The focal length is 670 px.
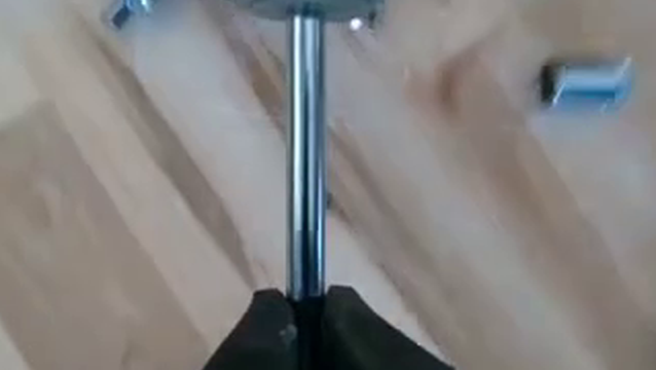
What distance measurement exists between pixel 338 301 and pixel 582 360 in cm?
12.3

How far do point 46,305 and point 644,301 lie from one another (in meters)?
0.17

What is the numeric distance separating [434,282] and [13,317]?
11.9 cm

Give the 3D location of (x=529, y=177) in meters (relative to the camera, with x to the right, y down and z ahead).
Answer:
(0.058, -0.002, 0.204)

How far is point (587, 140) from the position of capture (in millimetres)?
208

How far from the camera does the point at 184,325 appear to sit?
182mm

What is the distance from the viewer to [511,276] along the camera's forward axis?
0.20m

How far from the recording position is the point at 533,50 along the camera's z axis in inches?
8.35

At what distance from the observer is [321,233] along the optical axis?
4.02 inches

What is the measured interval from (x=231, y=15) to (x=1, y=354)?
0.391 ft

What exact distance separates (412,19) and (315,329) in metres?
0.14

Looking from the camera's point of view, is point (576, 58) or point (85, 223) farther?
point (576, 58)

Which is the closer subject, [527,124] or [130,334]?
[130,334]

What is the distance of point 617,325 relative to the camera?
0.20 meters

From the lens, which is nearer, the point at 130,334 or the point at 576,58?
the point at 130,334

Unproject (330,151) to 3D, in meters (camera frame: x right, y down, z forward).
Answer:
(0.000, -0.010, 0.198)

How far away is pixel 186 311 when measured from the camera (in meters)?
0.18

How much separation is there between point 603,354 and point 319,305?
129mm

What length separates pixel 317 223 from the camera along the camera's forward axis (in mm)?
101

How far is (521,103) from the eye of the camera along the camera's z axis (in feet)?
0.68

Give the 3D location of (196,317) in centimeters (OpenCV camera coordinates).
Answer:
(-3.7, 3.7, 18.3)
